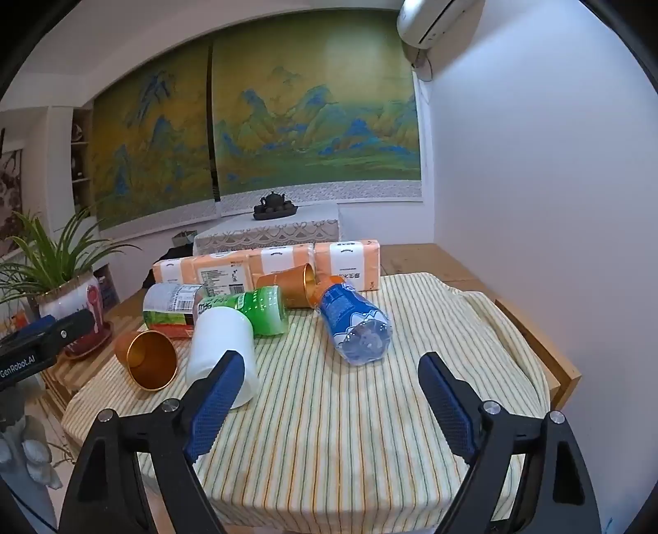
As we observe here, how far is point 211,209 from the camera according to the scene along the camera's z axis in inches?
68.80

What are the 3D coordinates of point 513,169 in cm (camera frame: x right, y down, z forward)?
(76.4, -47.9, 76.9)

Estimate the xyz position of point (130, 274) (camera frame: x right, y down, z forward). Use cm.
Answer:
(-198.4, -10.1, 195.5)

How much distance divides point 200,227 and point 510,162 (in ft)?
6.789

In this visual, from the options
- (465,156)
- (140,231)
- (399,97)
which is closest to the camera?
(465,156)

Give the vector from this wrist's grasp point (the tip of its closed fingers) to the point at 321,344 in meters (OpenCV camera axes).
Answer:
(-0.012, 0.042, 0.194)

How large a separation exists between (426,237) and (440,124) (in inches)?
34.48

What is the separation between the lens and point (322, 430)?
8.00 inches

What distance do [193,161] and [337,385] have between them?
6.562 ft

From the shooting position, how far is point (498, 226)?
3.203 feet

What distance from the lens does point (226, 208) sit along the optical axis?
176.3 centimetres

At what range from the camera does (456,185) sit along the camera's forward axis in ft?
4.344

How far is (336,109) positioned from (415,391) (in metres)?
1.819

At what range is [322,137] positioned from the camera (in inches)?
61.52

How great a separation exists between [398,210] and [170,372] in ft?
5.878

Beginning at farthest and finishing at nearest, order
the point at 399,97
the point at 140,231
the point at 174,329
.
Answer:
the point at 140,231
the point at 399,97
the point at 174,329

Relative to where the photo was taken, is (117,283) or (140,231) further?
(117,283)

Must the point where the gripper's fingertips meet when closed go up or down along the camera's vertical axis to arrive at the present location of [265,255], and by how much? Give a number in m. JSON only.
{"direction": "up", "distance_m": 0.087}

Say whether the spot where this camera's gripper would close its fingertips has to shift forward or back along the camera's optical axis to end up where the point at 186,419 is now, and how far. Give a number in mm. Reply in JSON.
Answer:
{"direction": "back", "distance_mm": 67}

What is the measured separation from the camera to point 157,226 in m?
1.777

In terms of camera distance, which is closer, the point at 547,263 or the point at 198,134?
the point at 547,263

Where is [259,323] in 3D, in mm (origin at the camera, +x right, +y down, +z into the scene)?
(-89, 50, 312)

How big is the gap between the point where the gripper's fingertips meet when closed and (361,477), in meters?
0.120

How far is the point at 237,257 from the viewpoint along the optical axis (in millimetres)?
432

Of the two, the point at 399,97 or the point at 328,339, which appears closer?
the point at 328,339

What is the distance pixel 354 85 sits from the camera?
1.385m

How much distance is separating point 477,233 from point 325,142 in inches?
45.72
